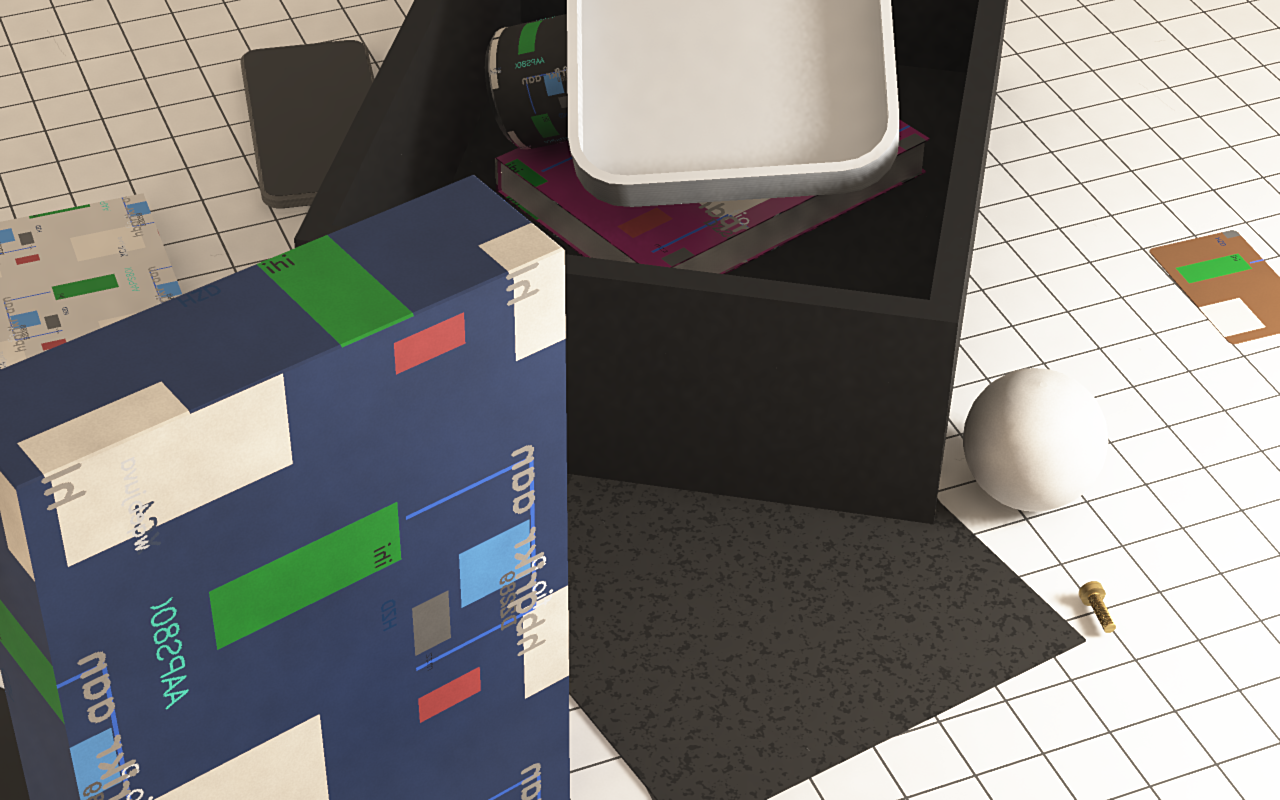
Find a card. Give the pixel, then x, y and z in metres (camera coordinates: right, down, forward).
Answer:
[1226,284], at (0.308, -0.061, 1.282)

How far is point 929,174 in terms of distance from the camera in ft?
4.42

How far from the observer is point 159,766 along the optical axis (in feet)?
2.74

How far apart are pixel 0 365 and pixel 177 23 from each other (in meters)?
0.34

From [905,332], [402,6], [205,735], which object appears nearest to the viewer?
[205,735]

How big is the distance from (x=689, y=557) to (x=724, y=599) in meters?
0.03

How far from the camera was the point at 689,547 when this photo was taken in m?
1.12

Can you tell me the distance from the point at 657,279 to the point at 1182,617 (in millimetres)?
281

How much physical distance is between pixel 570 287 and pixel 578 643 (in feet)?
0.52

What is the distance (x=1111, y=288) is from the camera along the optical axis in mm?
1280

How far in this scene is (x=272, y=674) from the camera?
0.85m

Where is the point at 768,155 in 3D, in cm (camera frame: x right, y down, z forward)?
(6.3, -12.1, 120.4)

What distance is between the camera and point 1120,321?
1.26 meters

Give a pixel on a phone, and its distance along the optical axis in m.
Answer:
(302, 113), 1.381 m

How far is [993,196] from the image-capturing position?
1.34m

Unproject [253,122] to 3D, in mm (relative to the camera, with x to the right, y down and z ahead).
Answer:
(-218, -156, 1374)

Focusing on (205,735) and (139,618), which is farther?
(205,735)

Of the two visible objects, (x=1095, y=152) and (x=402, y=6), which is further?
(x=402, y=6)

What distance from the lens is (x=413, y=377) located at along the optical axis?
810 millimetres
